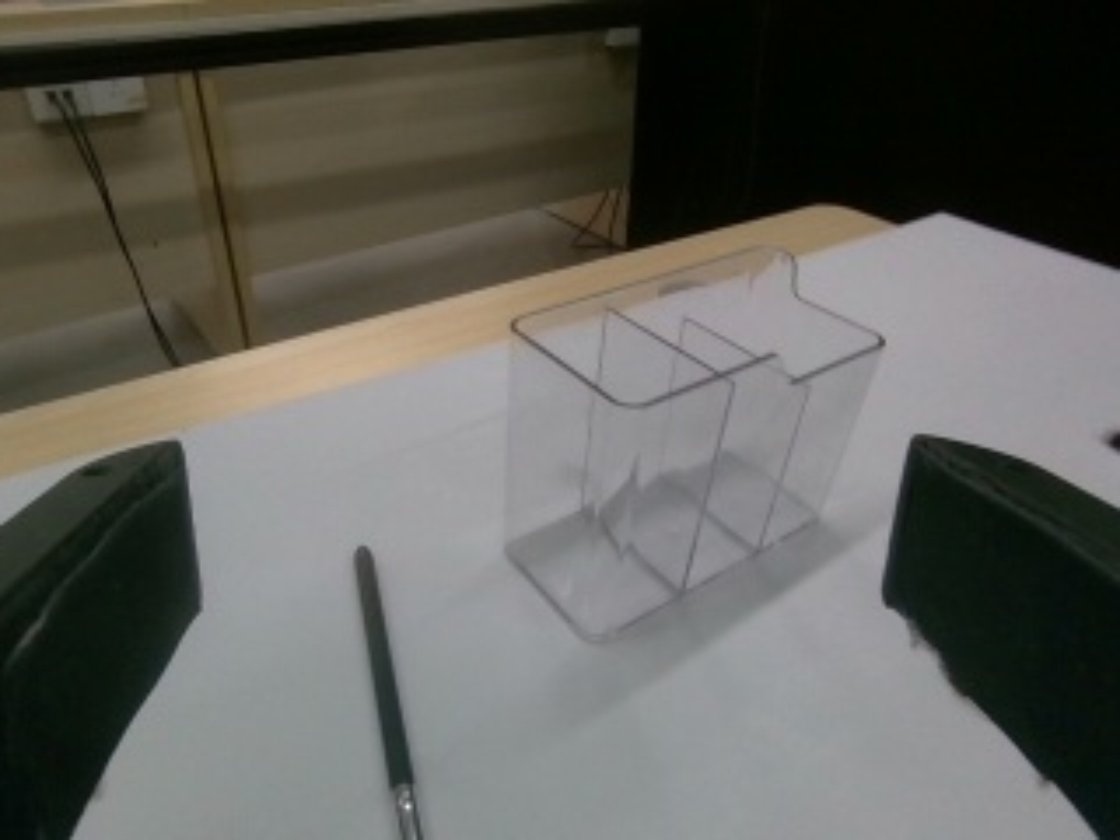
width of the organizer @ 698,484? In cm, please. Approximately 13.5 cm.
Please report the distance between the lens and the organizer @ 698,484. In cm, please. Approximately 24.5 cm.
